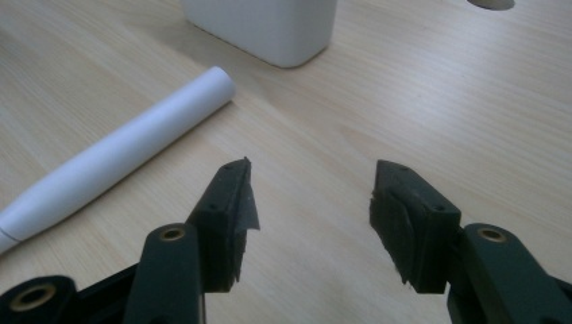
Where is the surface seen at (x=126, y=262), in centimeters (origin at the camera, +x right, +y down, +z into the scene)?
(-8.4, 5.3, 15.3)

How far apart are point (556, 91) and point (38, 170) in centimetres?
37.6

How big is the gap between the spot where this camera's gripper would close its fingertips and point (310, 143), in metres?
0.088

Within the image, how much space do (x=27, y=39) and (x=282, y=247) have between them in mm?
308

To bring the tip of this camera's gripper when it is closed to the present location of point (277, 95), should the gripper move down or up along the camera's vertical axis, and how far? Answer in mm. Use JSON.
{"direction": "up", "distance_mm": 58}

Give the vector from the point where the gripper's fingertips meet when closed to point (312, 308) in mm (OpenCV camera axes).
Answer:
(4, 64, 27)

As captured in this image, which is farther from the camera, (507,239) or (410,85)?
(410,85)

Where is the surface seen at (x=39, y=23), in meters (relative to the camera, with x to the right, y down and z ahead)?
(-0.241, -0.136, 0.286)

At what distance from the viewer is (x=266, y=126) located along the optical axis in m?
0.207

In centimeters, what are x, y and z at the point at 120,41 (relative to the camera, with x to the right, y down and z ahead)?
(-15.2, -11.1, 26.8)

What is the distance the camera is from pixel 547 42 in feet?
0.861

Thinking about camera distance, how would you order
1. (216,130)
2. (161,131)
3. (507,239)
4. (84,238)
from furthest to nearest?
(216,130) → (161,131) → (84,238) → (507,239)

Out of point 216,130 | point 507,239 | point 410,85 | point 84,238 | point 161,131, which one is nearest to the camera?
point 507,239

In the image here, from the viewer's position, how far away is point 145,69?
244 mm

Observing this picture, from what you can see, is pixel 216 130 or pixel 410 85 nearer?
pixel 216 130

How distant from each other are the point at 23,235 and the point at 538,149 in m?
0.311

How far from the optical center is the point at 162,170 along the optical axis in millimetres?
186

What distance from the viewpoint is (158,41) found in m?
0.268

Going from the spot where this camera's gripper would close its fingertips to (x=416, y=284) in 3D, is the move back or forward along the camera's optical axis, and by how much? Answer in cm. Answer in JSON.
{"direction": "back", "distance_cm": 3.8}

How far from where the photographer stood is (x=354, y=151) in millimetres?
193

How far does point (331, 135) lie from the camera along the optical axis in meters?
0.202

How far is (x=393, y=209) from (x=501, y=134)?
0.557 feet

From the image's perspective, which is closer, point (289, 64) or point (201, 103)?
point (201, 103)

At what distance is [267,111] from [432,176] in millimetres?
119

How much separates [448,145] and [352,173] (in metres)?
0.071

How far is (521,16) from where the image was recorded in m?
0.290

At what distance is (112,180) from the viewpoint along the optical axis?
6.79 inches
